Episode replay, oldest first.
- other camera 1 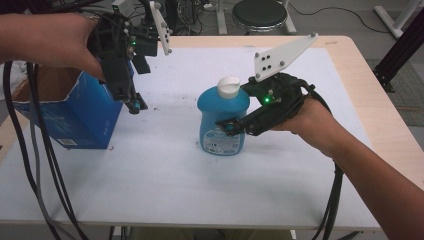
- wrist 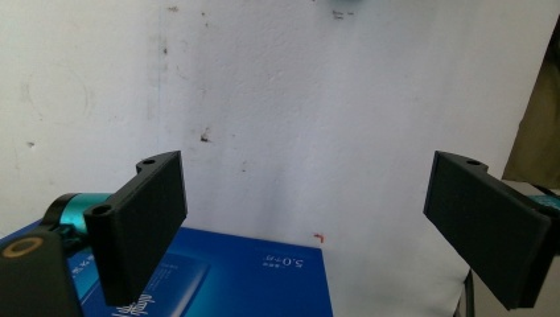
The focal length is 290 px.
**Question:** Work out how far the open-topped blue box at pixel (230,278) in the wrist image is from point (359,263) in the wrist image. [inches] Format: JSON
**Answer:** {"estimate_in": 4.9}

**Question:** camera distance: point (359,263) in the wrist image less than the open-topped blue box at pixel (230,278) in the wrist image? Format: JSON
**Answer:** {"estimate": false}

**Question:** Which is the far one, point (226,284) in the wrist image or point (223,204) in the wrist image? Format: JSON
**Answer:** {"estimate": "point (223,204) in the wrist image"}

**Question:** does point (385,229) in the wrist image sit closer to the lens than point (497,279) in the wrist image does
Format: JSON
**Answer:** {"estimate": false}

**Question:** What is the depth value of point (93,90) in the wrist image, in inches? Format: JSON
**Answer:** {"estimate_in": 9.2}

